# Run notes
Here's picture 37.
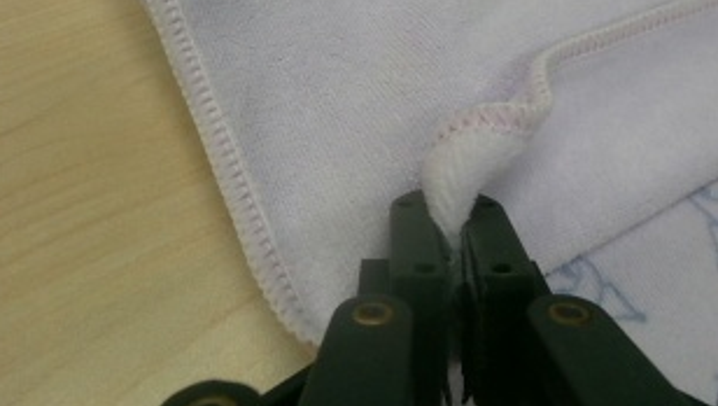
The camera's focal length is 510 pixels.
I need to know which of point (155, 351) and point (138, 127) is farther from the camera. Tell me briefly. That's point (138, 127).
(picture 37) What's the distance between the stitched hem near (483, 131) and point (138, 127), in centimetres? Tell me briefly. 8.1 centimeters
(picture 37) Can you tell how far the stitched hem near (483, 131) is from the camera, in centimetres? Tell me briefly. 10.8 centimeters or so.
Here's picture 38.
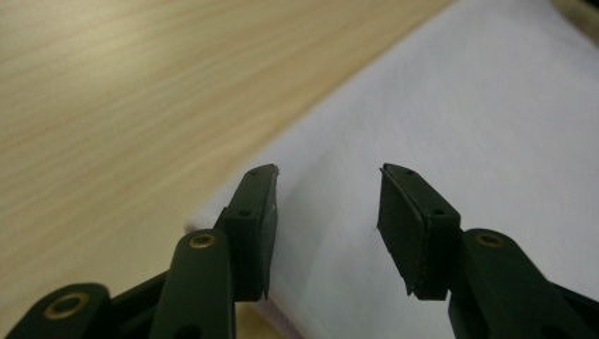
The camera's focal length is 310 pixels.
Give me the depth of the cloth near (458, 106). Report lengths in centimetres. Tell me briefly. I'd estimate 21.0 centimeters.
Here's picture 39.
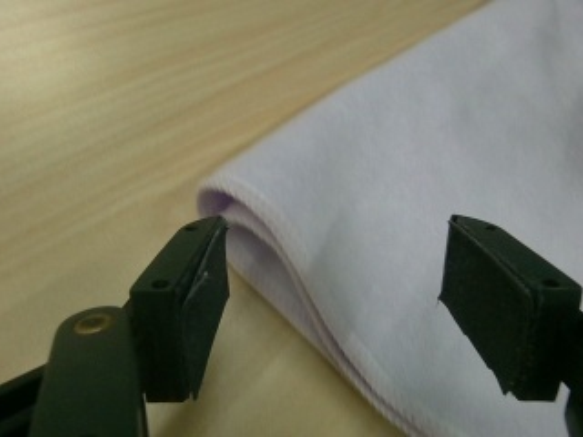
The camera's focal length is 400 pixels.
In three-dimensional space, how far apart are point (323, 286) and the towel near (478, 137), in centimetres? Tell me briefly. Somewhere around 12.7 centimeters.
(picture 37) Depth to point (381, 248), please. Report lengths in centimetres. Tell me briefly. I'd say 10.3 centimeters.
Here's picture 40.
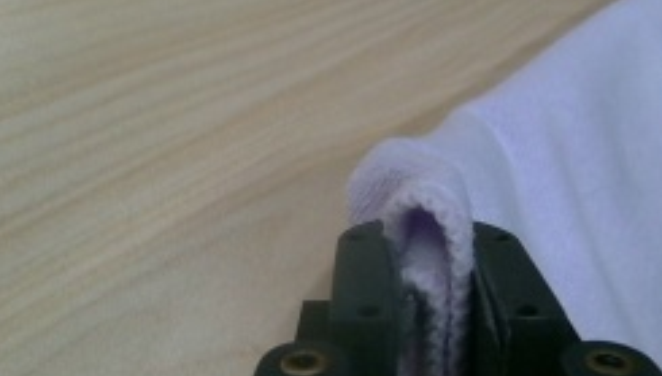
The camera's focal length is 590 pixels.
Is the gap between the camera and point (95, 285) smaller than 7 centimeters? no
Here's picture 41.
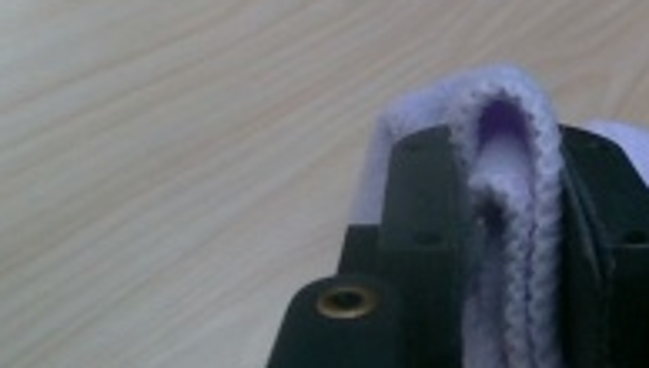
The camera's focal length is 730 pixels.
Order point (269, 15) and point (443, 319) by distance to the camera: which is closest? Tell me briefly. Point (443, 319) is closest.
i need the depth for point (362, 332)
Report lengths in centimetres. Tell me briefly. I'd estimate 6.7 centimeters.
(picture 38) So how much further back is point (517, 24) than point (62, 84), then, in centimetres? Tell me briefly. Around 13.7 centimeters, I think.
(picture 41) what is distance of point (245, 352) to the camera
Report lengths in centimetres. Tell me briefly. The depth is 23.1 centimeters.
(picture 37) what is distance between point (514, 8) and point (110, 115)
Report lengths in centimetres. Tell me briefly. I'd say 11.9 centimeters.
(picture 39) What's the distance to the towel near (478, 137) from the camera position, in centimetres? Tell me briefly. 20.1 centimeters.
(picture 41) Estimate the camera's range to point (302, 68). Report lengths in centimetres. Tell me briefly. Maybe 30.4 centimeters.
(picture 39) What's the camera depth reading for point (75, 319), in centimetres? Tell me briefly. 6.9 centimeters.
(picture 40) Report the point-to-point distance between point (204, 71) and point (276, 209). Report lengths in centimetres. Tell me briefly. Roughly 4.9 centimeters.
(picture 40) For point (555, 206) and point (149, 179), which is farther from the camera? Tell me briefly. Looks like point (555, 206).
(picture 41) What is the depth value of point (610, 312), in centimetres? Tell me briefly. Roughly 7.3 centimeters.
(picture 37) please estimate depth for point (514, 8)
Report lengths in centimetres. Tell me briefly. Close to 15.4 centimeters.
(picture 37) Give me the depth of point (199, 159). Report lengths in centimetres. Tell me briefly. Roughly 11.0 centimeters.
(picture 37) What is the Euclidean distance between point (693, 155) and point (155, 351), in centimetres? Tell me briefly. Roughly 14.3 centimeters in a straight line.
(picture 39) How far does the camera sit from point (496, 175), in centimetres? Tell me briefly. Looks like 19.2 centimeters.
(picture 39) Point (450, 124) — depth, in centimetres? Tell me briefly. Roughly 19.9 centimeters.
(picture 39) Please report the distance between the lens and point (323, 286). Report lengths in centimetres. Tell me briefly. Looks like 13.3 centimeters.
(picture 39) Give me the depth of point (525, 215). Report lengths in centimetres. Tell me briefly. Maybe 18.4 centimeters.
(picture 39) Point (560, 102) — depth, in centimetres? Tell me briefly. About 24.1 centimeters.
